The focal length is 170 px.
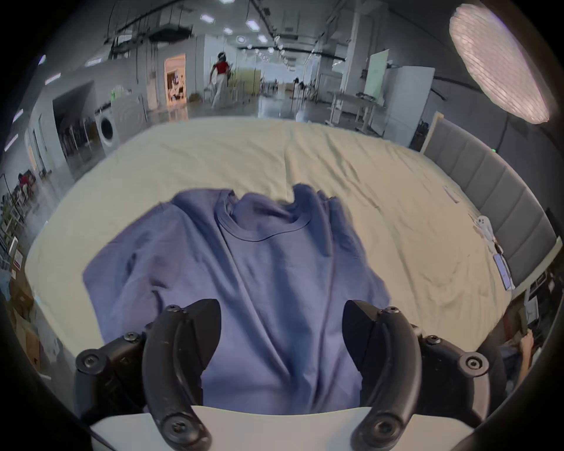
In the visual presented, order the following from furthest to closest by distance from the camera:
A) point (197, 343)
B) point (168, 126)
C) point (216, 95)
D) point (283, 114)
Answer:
point (216, 95), point (283, 114), point (168, 126), point (197, 343)

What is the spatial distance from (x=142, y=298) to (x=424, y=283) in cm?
44.2

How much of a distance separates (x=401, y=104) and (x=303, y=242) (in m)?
3.61

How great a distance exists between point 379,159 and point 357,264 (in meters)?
0.56

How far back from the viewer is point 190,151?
0.45 m

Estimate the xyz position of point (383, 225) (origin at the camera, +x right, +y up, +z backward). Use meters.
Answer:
(0.205, 0.003, -0.302)

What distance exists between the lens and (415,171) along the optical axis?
58.7 centimetres

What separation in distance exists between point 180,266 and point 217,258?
2.14 inches

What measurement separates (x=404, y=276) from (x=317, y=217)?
0.18 metres

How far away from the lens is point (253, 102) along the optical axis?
13.567 ft

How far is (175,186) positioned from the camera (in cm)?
32.2

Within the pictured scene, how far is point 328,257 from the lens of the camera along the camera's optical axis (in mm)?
221

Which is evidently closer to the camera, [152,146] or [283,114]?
[152,146]

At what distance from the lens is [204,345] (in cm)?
6.9

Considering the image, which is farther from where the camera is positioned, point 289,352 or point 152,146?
point 152,146

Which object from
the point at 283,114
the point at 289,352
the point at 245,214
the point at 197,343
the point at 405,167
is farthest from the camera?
the point at 283,114

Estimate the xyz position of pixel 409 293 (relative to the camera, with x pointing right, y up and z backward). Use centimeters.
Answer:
(20.5, -10.8, -20.4)

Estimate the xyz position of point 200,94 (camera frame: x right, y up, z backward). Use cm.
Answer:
(-289.3, 464.4, -422.7)

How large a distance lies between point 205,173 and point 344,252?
1.131 ft

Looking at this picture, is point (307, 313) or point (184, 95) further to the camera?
point (184, 95)

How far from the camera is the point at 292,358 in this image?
14.2cm

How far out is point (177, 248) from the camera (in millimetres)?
204

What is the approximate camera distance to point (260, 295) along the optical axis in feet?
0.61
